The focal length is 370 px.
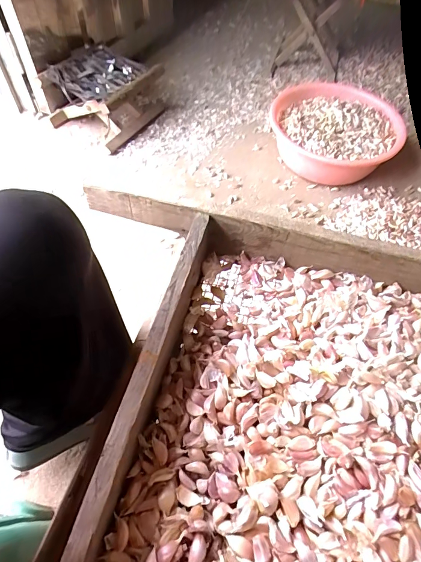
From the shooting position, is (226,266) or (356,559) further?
(226,266)

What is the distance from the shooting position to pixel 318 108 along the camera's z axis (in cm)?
107.2

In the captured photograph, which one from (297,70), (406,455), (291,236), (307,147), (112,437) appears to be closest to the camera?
(112,437)

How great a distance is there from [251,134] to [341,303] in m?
0.911

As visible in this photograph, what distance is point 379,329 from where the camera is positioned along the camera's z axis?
1.317 ft

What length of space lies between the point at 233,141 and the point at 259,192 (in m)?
0.231

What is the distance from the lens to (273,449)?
33.4cm

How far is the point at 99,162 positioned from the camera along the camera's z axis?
1126mm

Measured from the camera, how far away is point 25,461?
0.563 meters

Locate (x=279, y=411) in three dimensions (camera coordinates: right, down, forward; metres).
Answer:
(0.066, 0.126, 0.353)

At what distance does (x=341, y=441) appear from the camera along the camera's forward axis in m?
0.340

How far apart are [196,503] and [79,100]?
1073mm

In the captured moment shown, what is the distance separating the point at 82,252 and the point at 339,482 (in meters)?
0.307

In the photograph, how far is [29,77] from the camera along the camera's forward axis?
3.234 feet

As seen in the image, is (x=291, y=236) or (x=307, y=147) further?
(x=307, y=147)

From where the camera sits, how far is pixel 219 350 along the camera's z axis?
1.306 ft

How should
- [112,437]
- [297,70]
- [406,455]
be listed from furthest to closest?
1. [297,70]
2. [406,455]
3. [112,437]

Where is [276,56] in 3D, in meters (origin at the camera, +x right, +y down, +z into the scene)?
(0.253, -0.859, 1.403)

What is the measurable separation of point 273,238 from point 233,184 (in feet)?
2.078

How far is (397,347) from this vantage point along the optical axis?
0.383 m

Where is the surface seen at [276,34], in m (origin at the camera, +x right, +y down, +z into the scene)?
(0.301, -1.116, 1.657)

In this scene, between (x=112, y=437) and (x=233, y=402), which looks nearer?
(x=112, y=437)

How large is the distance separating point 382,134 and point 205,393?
3.185ft
